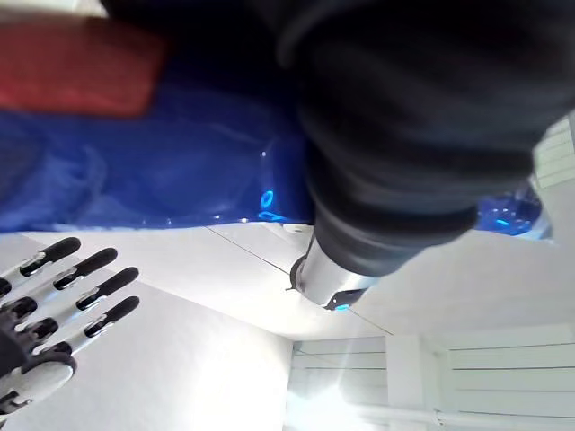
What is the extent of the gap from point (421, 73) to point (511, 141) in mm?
30

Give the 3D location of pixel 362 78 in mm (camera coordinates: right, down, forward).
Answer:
(15, -34, 62)

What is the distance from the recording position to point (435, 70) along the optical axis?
56 mm

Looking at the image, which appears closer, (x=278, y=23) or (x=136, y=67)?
(x=278, y=23)

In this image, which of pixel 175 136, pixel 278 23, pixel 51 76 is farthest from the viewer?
pixel 175 136

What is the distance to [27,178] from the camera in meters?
0.089

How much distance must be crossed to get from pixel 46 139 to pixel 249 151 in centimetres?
6.8

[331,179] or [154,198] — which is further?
[154,198]

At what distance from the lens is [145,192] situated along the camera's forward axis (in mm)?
108

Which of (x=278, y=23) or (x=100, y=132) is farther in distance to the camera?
(x=100, y=132)

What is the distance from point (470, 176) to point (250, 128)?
82 millimetres

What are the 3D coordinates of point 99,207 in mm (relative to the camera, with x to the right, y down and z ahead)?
(-75, -7, 104)

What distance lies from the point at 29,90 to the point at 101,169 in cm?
3.0

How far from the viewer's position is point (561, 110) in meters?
0.060

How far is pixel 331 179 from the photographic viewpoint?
84mm

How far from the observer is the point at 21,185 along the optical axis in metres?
0.086

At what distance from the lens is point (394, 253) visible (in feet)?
0.333

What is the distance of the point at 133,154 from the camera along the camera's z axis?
103 mm

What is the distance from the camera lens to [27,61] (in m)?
0.074

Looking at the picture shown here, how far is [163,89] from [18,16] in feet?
0.132

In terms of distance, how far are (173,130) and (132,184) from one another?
2.7 cm

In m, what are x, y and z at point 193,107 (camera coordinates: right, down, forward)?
(-0.039, -0.046, 0.105)

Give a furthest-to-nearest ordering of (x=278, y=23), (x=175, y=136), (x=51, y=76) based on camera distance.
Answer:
(x=175, y=136) → (x=51, y=76) → (x=278, y=23)
